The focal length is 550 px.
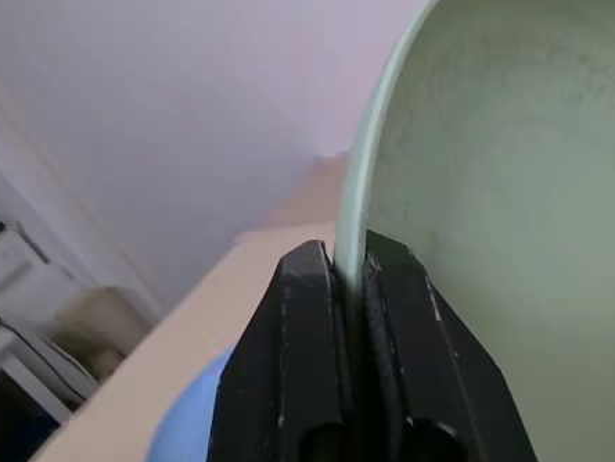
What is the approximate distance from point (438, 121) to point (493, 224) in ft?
0.096

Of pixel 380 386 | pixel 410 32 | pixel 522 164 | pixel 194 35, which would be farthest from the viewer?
pixel 194 35

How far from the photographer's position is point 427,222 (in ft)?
0.396

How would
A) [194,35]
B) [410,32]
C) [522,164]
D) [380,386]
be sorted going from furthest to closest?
[194,35] → [522,164] → [410,32] → [380,386]

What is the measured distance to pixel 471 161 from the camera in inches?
5.24

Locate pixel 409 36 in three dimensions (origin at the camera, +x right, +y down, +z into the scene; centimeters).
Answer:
(2.0, -3.7, 10.5)

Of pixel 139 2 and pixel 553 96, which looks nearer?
pixel 553 96

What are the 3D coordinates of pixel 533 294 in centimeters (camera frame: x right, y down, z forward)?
(5.6, 1.6, 13.7)

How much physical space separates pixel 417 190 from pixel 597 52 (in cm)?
8.7

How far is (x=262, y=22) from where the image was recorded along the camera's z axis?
79.5cm

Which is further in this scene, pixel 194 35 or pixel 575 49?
pixel 194 35

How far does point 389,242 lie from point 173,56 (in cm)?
91.9

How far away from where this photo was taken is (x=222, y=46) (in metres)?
0.854

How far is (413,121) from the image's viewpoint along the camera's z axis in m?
0.120

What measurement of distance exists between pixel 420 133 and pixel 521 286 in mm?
46

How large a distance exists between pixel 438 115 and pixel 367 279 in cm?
6.2

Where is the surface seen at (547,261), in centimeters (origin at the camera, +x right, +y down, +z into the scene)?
(6.2, 0.8, 14.3)

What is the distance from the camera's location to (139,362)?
693 millimetres

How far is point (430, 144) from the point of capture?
0.406ft

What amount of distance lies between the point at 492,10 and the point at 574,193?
57 millimetres

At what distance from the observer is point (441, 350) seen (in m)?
0.067

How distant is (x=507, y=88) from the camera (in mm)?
143
